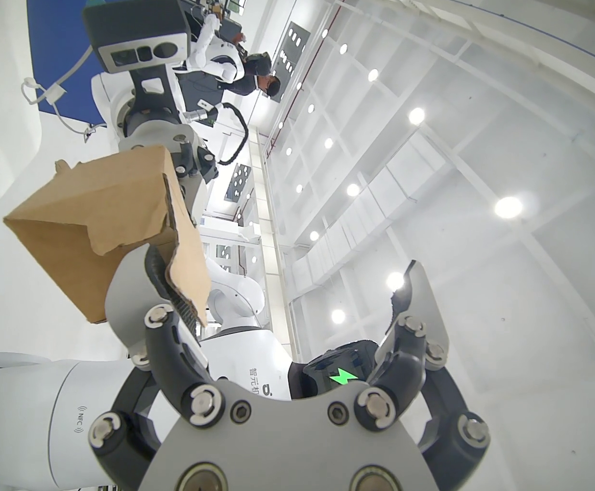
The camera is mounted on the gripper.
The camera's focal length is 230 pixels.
> Where along the depth axis is the spot at [437, 165], counting from the camera, in feet? Roughly is fine. Just the number.
14
> Give the depth of the spot at [405, 62] relative to the camera. (Unit: feet) Roughly is fine. Just the number.
17
> For the spot at [345, 269] and the spot at [70, 391], whose distance to the camera is larger?
spot at [345, 269]
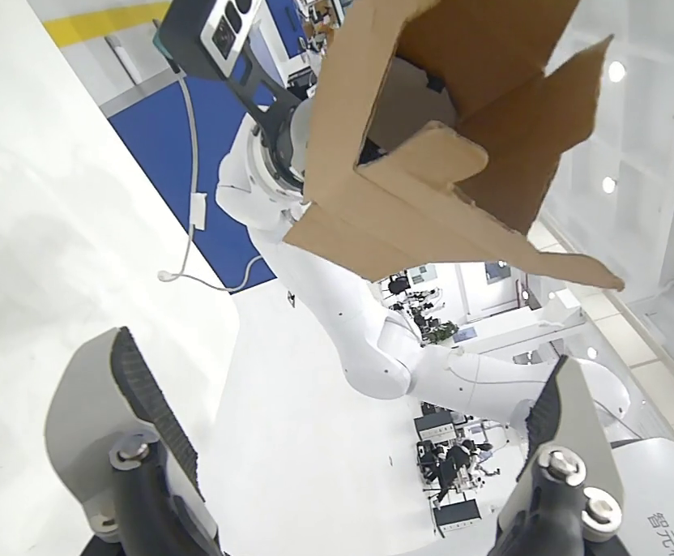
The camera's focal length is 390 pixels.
> Where along the depth axis is the spot at [178, 181], counting from the camera, in feet? Roughly is fine. Just the number.
4
> For the spot at [167, 527] and the spot at [112, 386], whose distance to the camera is larger?
spot at [112, 386]
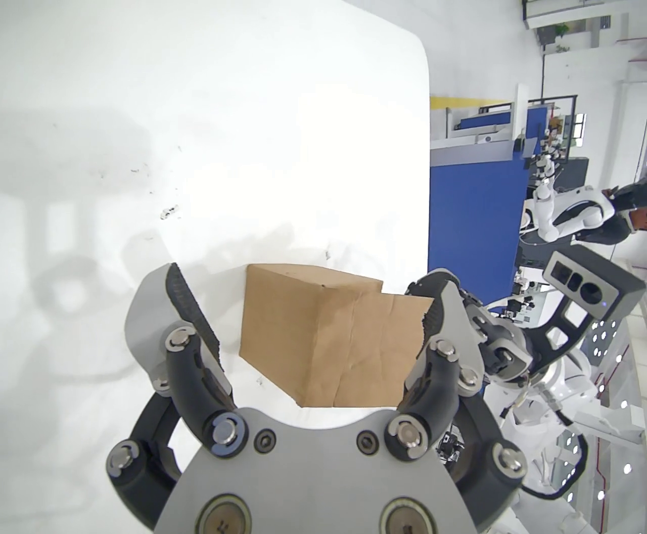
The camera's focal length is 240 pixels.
> For the spot at [108, 179] and the spot at [311, 129], whose distance to the camera is larger?
spot at [311, 129]
